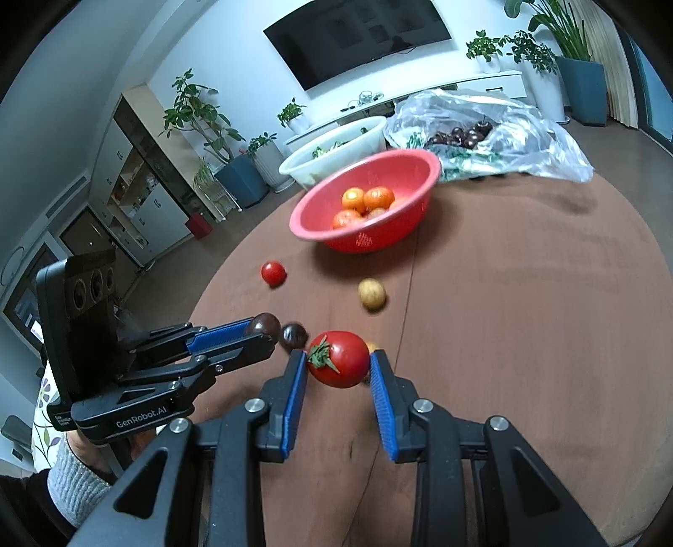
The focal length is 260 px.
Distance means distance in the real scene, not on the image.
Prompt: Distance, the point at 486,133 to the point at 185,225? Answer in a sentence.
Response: The direct distance between the point at 486,133 and the point at 185,225 works out to 3.50 meters.

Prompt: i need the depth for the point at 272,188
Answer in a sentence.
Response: From where the picture was taken, the point at 272,188 is about 2.52 meters away.

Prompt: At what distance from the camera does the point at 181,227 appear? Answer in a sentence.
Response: Looking through the camera, the point at 181,227 is about 3.25 meters away.

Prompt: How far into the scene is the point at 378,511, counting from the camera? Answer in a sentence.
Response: Along the camera's viewing axis, the point at 378,511 is 0.12 meters out.

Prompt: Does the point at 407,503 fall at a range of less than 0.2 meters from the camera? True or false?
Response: True

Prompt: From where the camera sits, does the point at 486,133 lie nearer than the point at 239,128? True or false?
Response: True

